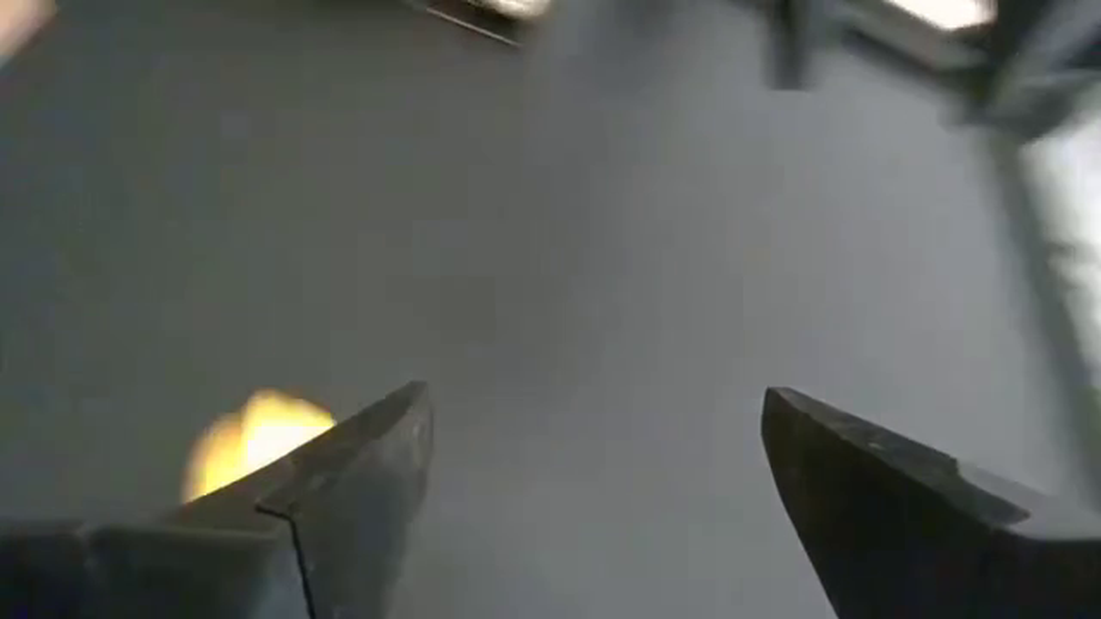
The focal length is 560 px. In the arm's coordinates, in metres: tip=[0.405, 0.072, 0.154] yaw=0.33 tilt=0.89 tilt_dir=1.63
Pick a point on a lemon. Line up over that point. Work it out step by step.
Lemon: pixel (258, 442)
Where the gripper would land: (462, 515)
Error right in the picture ~ -0.086 m
Error up in the picture ~ 0.023 m
Picture right, in the arm's axes = (cos(yaw), sin(yaw)) = (cos(0.33), sin(0.33)) = (0.946, 0.324)
Picture up, in the arm's axes = (-sin(yaw), cos(yaw)) = (-0.324, 0.946)
Move = error right * picture right + error up * picture up = -0.086 * (0.946, 0.324) + 0.023 * (-0.324, 0.946) = (-0.089, -0.006) m
Target = tip + move = (0.405, 0.072) + (-0.089, -0.006) = (0.316, 0.066) m
Length of the move = sqrt((-0.089)**2 + (-0.006)**2) = 0.089 m
Lined up already (within 0.02 m)? 0.089 >= 0.02, so no
